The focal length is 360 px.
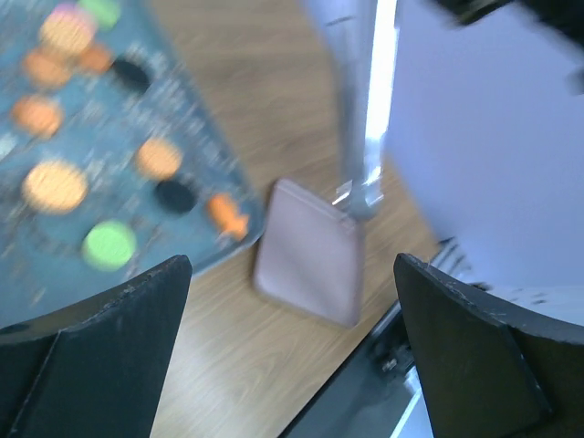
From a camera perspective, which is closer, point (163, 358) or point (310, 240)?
point (163, 358)

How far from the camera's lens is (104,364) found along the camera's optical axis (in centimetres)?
8.5

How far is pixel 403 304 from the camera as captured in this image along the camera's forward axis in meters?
0.141

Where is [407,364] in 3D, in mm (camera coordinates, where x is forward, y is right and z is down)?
(536, 170, 216)

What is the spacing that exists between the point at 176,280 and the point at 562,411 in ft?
0.389

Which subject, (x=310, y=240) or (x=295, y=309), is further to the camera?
(x=310, y=240)

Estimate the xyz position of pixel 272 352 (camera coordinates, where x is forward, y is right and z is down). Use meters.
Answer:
(0.433, -0.028, 0.159)

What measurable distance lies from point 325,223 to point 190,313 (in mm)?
263

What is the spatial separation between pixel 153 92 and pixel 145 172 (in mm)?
119

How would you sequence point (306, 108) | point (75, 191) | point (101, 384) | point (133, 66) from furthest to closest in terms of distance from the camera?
point (306, 108) → point (133, 66) → point (75, 191) → point (101, 384)

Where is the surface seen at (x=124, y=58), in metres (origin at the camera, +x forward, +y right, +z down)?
(0.431, -0.208, -0.199)

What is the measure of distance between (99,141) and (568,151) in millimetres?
739

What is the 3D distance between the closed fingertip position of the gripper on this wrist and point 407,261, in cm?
4.7

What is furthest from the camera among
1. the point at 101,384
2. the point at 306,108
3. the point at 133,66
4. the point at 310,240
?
the point at 306,108

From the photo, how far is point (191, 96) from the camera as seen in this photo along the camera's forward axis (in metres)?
0.481

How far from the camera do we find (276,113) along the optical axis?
23.39 inches

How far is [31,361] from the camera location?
62mm

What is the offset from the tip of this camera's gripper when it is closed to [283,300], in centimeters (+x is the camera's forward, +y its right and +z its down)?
(31.9, -1.4, 8.6)

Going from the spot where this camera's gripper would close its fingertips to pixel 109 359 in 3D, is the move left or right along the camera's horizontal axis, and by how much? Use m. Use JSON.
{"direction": "left", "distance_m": 0.044}

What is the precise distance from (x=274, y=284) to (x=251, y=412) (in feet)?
0.498

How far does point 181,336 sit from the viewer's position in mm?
373

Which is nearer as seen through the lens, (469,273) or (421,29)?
(421,29)

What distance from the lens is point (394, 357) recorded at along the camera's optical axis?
53.4 centimetres

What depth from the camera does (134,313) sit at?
101 millimetres

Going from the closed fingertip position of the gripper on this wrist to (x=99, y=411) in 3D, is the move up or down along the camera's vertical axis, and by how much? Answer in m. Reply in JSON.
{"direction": "down", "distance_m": 0.027}

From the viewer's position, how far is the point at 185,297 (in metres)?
0.147

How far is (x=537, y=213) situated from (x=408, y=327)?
705 millimetres
